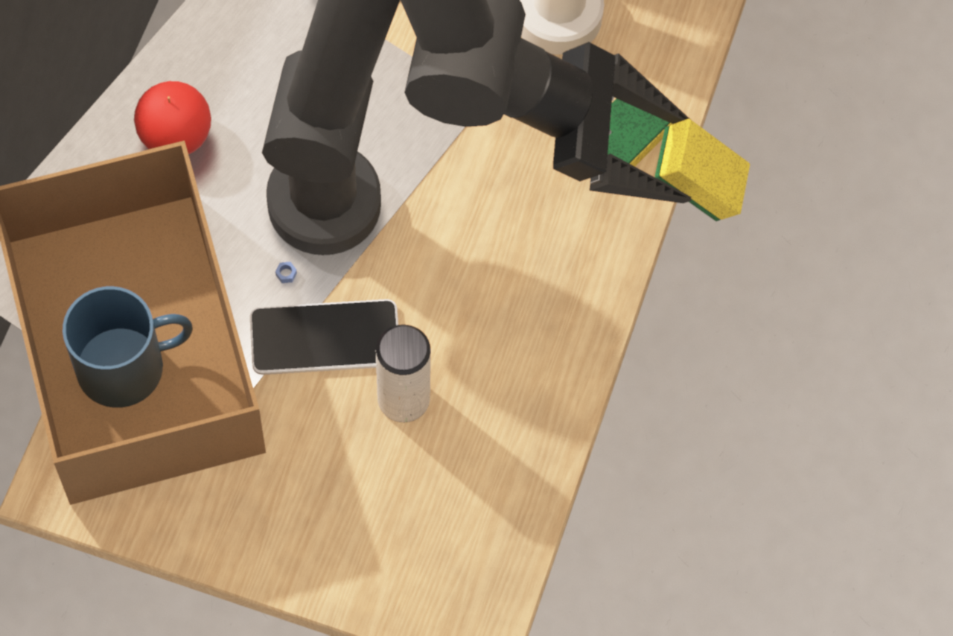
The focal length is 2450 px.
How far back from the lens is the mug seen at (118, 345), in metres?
2.48 m
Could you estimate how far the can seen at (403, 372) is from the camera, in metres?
2.35 m
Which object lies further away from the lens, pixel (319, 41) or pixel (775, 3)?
pixel (775, 3)
